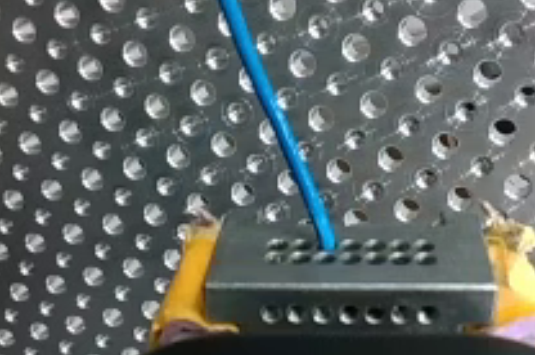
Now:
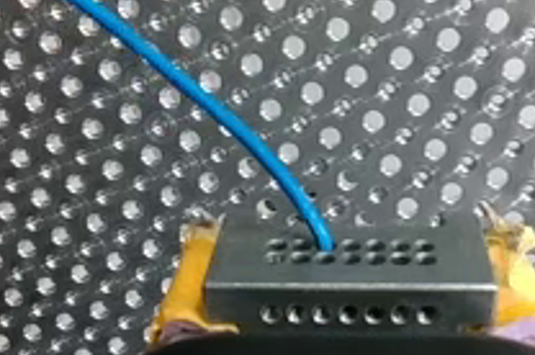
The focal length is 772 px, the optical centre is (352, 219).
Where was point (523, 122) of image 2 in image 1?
out of view
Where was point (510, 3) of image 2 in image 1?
out of view
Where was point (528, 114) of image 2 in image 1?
out of view
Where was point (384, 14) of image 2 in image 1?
out of view
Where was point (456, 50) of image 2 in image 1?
out of view
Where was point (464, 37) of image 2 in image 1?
out of view
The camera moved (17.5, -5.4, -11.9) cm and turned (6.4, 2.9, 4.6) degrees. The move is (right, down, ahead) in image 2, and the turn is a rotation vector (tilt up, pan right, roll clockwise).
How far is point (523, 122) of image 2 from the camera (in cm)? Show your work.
Match in image 1: out of view, so can't triangulate
Depth by eye ~ 33.2 cm
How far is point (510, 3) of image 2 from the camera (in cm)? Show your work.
Match in image 1: out of view, so can't triangulate
Depth by eye ~ 31.7 cm
